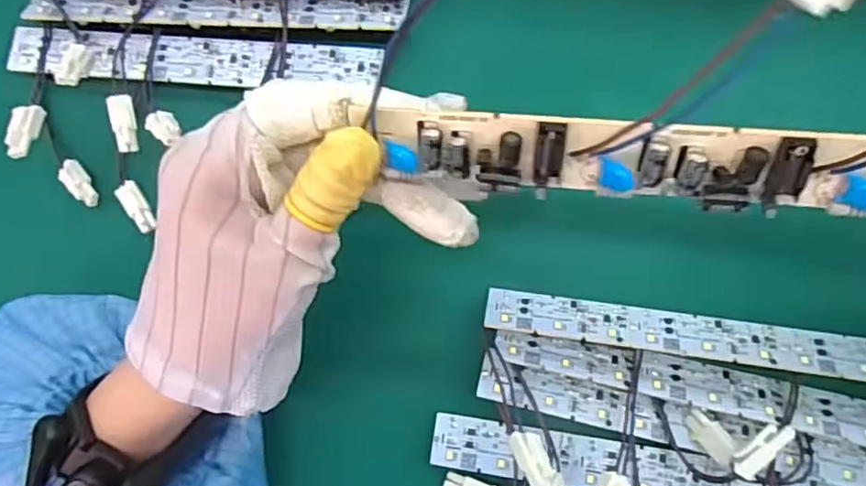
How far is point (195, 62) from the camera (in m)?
0.305
